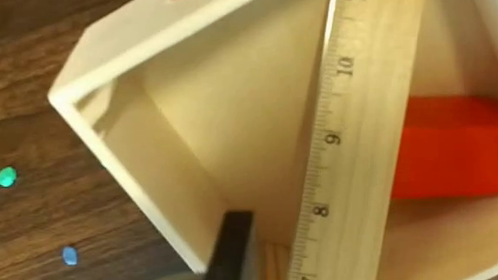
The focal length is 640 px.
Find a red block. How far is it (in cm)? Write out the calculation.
Position in the image: (460, 147)
Opposite edges: (458, 96), (458, 196)
Span in pixels = 196 - 96 = 100 px
Physical span ~ 3.9 cm
Distance from the camera = focal length * physical span / span in pixels = 640 * 3.9 / 100 = 25.0 cm
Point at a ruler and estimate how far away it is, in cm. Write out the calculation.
Position in the image: (350, 156)
Opposite edges: (311, 136), (398, 152)
Span in pixels = sqrt((398 - 311)**2 + (152 - 136)**2) = 88 px
Physical span ~ 3.0 cm
Distance from the camera = focal length * physical span / span in pixels = 640 * 3.0 / 88 = 21.8 cm
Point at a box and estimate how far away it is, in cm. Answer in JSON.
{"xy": [134, 36], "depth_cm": 18.2}
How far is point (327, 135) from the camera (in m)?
0.217
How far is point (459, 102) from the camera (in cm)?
24.8
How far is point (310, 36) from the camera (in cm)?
23.7
